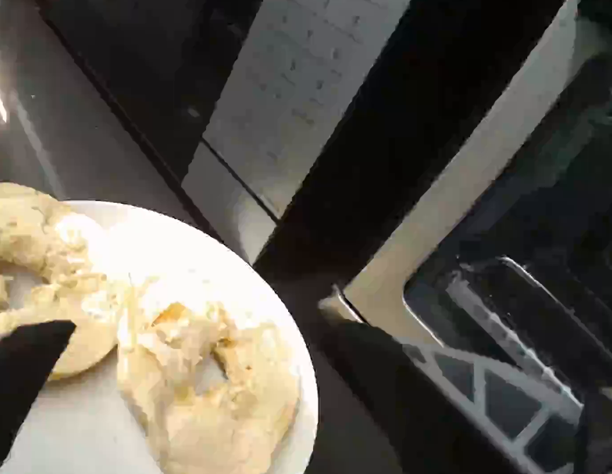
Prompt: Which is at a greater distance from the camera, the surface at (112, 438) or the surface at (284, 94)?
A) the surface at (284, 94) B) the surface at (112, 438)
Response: A) the surface at (284, 94)

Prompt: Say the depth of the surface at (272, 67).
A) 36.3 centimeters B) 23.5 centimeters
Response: B) 23.5 centimeters

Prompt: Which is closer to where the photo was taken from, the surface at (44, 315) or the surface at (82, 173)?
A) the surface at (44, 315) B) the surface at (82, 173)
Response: A) the surface at (44, 315)

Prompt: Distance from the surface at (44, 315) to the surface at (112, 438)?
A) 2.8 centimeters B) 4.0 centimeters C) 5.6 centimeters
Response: C) 5.6 centimeters

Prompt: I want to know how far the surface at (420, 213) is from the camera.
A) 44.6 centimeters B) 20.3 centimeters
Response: B) 20.3 centimeters

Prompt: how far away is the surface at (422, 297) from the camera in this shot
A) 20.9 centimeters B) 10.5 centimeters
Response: A) 20.9 centimeters

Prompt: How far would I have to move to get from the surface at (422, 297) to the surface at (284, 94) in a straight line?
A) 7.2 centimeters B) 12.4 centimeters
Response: B) 12.4 centimeters

